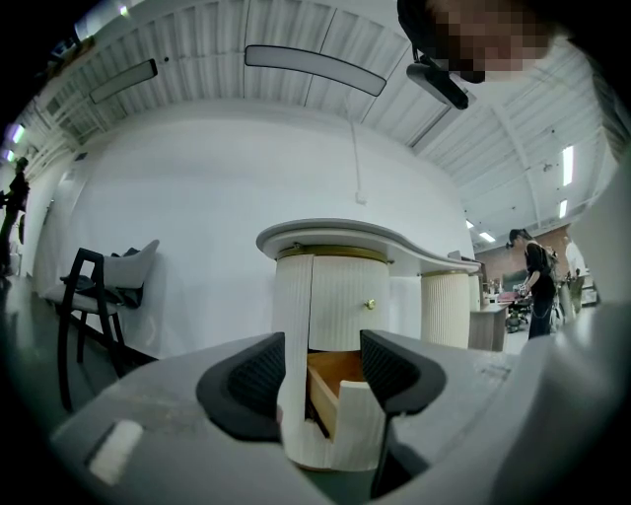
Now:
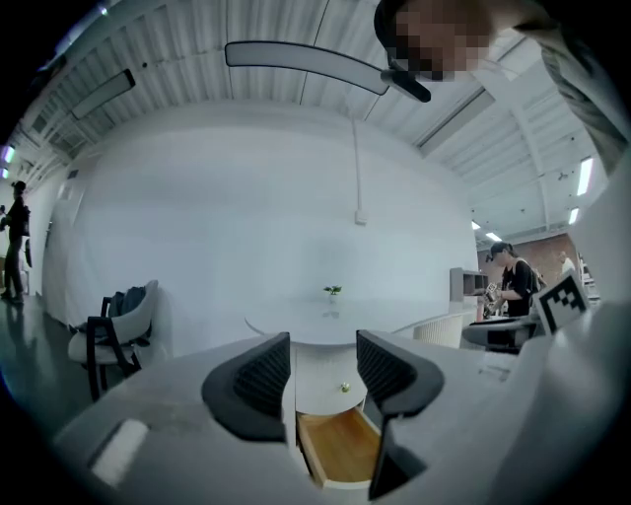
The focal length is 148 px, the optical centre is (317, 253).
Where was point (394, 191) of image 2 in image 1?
[391, 195]
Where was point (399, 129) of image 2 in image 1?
[391, 130]
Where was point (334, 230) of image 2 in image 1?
hidden
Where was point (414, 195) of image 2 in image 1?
[410, 197]
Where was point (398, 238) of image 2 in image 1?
hidden
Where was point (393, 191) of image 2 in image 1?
[390, 195]
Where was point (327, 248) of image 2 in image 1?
hidden
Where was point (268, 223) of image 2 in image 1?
hidden
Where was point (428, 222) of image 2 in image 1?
[427, 223]
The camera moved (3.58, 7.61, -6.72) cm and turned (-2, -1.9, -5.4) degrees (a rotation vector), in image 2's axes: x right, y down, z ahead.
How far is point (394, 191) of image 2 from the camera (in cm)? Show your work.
Same point in image 1: (391, 195)
Lens distortion: too large to triangulate
Estimated depth ≈ 127.0 cm
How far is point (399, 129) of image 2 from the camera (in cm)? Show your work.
Same point in image 1: (391, 130)
Lens distortion: too large to triangulate
Estimated depth ≈ 98.3 cm
